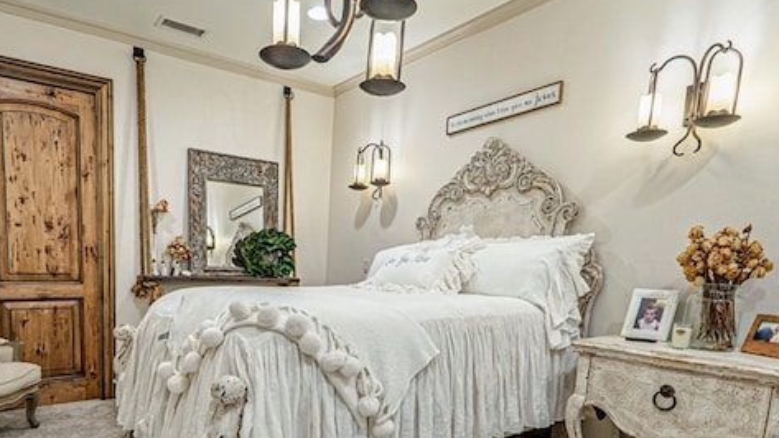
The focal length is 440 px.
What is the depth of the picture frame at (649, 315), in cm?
203.9
